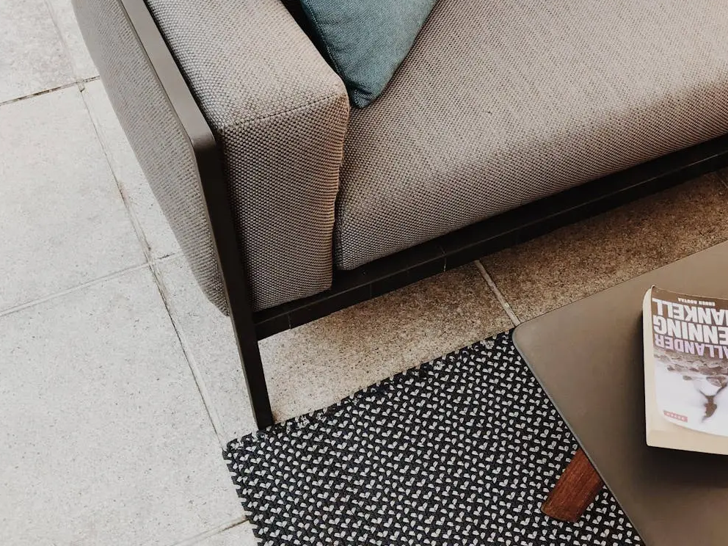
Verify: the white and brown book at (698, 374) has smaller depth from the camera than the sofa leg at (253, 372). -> yes
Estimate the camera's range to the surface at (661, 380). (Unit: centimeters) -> roughly 136.5 centimeters
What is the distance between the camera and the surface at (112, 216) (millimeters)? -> roughly 1895 millimeters
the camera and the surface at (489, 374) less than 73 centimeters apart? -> no
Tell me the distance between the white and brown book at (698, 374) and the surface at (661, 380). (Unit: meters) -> roughly 0.043 meters
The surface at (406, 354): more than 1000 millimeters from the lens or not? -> yes
